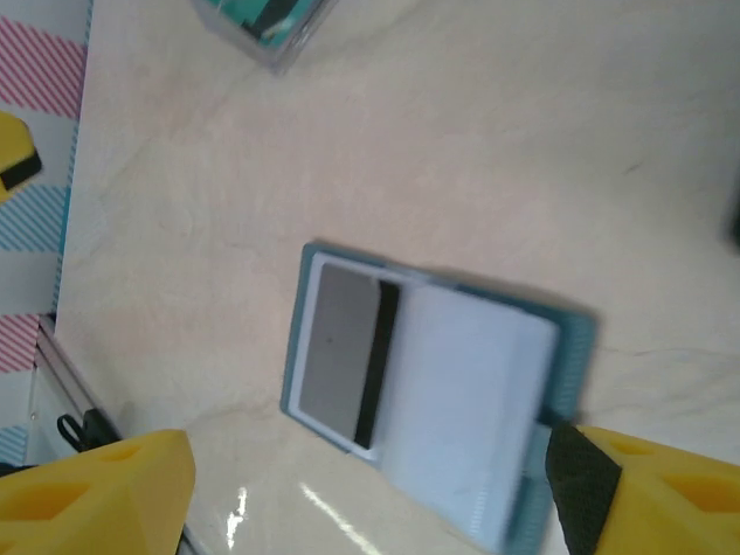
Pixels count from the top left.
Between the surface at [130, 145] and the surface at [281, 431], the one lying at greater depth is the surface at [130, 145].
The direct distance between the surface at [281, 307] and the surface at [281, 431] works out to 3.0 inches.
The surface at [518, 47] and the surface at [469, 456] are 6.6 inches apart.
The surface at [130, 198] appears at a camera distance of 16.8 inches.
